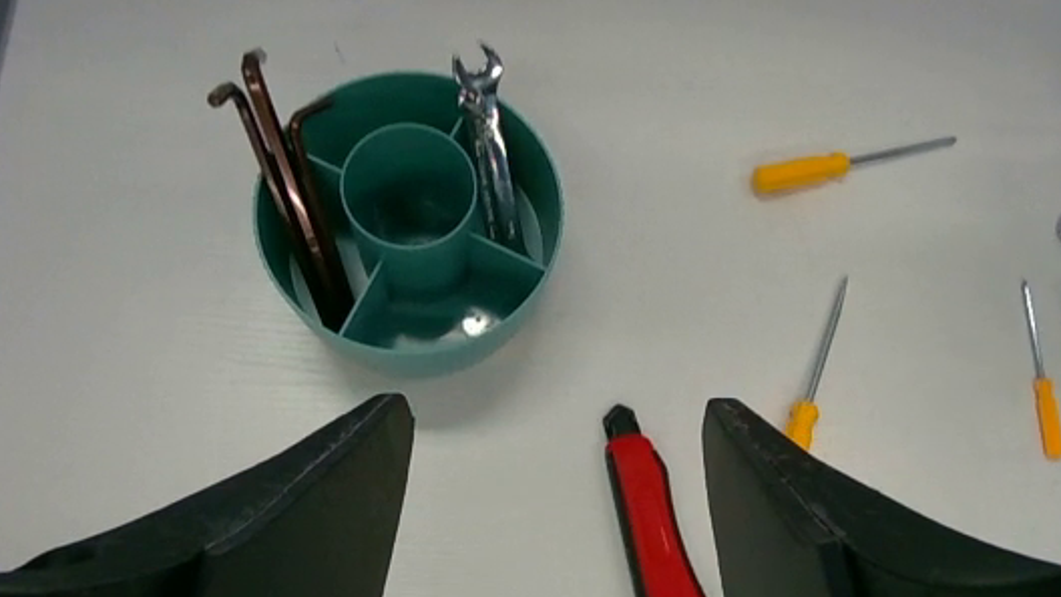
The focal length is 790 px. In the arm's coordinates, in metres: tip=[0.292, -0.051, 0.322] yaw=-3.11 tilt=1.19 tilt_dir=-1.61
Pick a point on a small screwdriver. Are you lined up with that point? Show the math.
Small screwdriver: at (796, 173)
Going straight down, the gripper lands at: (480, 511)
Offset right in the image ≈ 0.192 m
Offset up in the image ≈ 0.213 m
Image right, in the arm's axes = (cos(yaw), sin(yaw)) = (cos(-3.11), sin(-3.11)) = (-1.000, -0.032)
Image up, in the arm's axes = (-sin(yaw), cos(yaw)) = (0.032, -1.000)
Move = offset right × image right + offset up × image up = 0.192 × (-1.000, -0.032) + 0.213 × (0.032, -1.000) = (-0.185, -0.219) m
New position = tip + move = (0.292, -0.051) + (-0.185, -0.219) = (0.107, -0.270) m
Distance to move = √((-0.185)² + (-0.219)²) = 0.287 m
Lined up (within 0.02 m)? 0.287 ≥ 0.02, so no
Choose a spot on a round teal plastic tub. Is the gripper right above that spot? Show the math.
Round teal plastic tub: at (443, 294)
Going straight down, the gripper lands at: (480, 511)
Offset right in the image ≈ -0.027 m
Offset up in the image ≈ 0.111 m
Image right, in the arm's axes = (cos(yaw), sin(yaw)) = (cos(-3.11), sin(-3.11)) = (-1.000, -0.032)
Image up, in the arm's axes = (-sin(yaw), cos(yaw)) = (0.032, -1.000)
Move = offset right × image right + offset up × image up = -0.027 × (-1.000, -0.032) + 0.111 × (0.032, -1.000) = (0.031, -0.110) m
New position = tip + move = (0.292, -0.051) + (0.031, -0.110) = (0.323, -0.161) m
Distance to move = √(0.031² + (-0.110)²) = 0.114 m
Lined up (within 0.02 m)? 0.114 ≥ 0.02, so no
